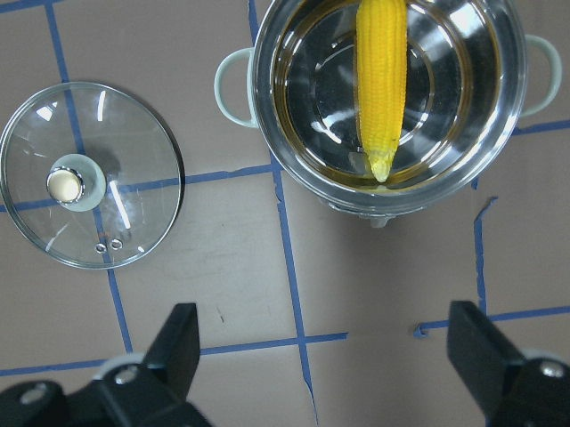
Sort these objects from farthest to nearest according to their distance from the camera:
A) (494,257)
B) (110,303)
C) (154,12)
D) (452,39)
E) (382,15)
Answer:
(110,303)
(494,257)
(154,12)
(452,39)
(382,15)

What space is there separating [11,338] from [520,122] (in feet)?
2.410

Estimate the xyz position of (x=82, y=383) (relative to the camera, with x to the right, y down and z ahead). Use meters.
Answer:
(-0.302, 0.247, 0.597)

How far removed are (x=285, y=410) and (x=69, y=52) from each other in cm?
55.0

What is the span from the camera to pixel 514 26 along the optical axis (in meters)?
0.342

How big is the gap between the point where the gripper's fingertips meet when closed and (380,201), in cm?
24.1

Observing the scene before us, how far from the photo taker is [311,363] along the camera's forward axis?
22.58 inches

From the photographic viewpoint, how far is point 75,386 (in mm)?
598

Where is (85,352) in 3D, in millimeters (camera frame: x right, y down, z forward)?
(-291, 199, 587)

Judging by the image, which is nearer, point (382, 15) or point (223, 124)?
point (382, 15)

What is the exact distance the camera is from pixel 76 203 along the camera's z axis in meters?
0.495

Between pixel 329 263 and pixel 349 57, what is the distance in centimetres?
25.4

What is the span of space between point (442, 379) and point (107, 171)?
1.722ft

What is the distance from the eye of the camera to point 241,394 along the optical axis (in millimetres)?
589

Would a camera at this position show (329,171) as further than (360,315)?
No

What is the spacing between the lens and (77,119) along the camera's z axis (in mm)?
522

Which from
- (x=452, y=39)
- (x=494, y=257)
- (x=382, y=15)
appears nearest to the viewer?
(x=382, y=15)

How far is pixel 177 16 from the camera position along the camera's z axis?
0.491 metres

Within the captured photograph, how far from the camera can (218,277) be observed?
1.824ft

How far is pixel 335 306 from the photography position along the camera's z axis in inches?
21.86

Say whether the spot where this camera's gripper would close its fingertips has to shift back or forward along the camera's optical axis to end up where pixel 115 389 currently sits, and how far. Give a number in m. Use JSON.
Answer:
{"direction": "back", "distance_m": 0.065}

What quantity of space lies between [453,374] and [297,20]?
487mm

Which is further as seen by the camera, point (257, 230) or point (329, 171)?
point (257, 230)

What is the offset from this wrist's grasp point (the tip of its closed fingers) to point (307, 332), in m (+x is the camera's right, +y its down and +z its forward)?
(0.009, 0.124, 0.405)

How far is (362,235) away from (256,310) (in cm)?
17.4

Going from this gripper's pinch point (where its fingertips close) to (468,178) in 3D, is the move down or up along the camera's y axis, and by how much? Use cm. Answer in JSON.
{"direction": "up", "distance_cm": 6.9}

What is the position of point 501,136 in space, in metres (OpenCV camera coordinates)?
(0.182, -0.066, 0.362)
